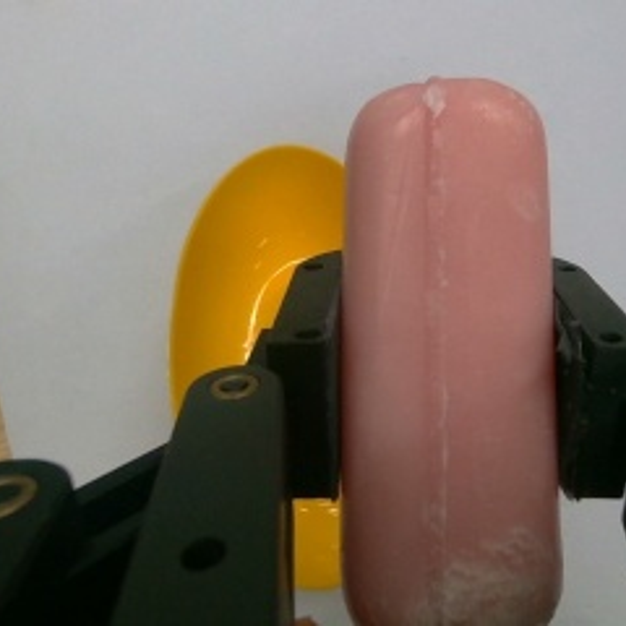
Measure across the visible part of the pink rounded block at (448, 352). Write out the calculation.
Physical span ≈ 3.0 cm
Edge pixels: (342, 355), (550, 350)
Span in the image = √((550 − 342)² + (355 − 350)²) = 208 px
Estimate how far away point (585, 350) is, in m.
0.078
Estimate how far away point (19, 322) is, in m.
0.215
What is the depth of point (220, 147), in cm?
24.1
